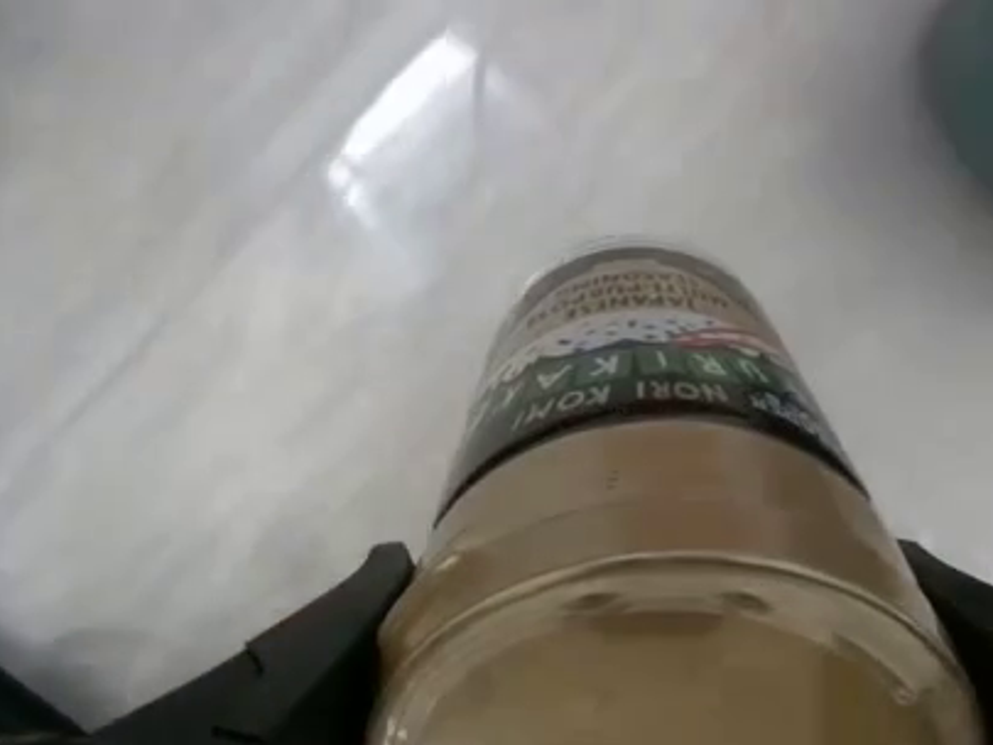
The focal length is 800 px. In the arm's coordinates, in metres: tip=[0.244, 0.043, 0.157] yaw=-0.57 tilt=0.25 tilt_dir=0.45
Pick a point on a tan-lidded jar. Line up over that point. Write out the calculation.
Tan-lidded jar: at (675, 707)
Spot straight below the gripper: (644, 587)
Error right in the picture: about -0.007 m, after correcting for the viewing angle (in raw pixels, the point is right of the landing spot)
Error up in the picture: about 0.002 m
Picture right, in the arm's axes = (cos(yaw), sin(yaw)) = (cos(-0.57), sin(-0.57)) = (0.842, -0.540)
Picture up, in the arm's axes = (-sin(yaw), cos(yaw)) = (0.540, 0.842)
Move = error right * picture right + error up * picture up = -0.007 * (0.842, -0.540) + 0.002 * (0.540, 0.842) = (-0.005, 0.005) m
Target = tip + move = (0.244, 0.043) + (-0.005, 0.005) = (0.239, 0.048) m
Distance to move = sqrt((-0.005)^2 + 0.005^2) = 0.007 m
Lined up to begin with (within 0.02 m)? 0.007 < 0.02, so yes
